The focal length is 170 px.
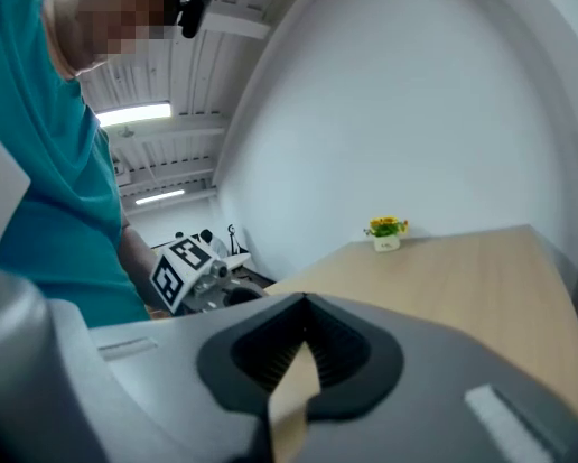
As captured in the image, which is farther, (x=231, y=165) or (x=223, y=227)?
(x=223, y=227)

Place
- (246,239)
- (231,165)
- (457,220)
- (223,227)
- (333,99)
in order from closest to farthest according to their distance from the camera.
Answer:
(457,220) → (333,99) → (231,165) → (246,239) → (223,227)

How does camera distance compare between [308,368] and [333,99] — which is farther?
[333,99]

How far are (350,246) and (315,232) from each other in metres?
0.46

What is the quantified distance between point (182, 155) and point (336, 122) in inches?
147.48

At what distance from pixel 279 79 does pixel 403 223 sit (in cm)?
160.3

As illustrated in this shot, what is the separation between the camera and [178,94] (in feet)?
5.38

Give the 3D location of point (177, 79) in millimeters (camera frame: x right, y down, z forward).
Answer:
(-1404, -1790, 1384)

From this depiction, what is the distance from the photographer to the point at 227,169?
316.5cm

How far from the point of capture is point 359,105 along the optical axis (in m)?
0.77

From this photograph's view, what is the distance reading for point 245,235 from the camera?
135.76 inches

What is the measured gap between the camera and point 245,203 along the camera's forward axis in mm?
2798

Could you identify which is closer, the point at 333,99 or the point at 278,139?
the point at 333,99

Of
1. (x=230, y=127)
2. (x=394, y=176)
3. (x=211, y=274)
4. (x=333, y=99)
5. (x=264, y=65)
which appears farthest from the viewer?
(x=230, y=127)

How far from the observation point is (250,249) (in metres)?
3.46

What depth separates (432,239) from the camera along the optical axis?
64.1 cm

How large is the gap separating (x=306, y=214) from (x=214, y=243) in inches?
91.00

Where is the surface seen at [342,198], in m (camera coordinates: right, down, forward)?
(0.369, -0.224, 1.118)

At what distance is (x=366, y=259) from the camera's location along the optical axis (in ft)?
2.49

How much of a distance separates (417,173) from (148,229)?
19.274 ft

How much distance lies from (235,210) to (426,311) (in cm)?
353.9

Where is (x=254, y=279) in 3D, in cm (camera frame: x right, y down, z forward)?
(-70.9, 99.9, 345.2)

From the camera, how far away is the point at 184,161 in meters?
3.62
